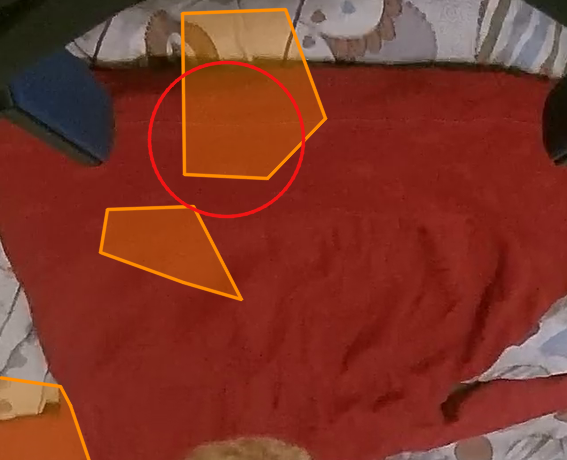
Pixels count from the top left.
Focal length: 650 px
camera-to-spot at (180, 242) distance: 33.4 centimetres
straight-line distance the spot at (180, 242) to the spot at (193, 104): 9.1 centimetres
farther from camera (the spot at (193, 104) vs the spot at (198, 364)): The spot at (198, 364)
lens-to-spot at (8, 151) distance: 26.6 centimetres
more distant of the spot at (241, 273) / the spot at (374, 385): The spot at (374, 385)
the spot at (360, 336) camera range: 48.8 centimetres
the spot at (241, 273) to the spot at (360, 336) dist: 14.6 centimetres
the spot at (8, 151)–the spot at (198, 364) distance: 26.7 centimetres
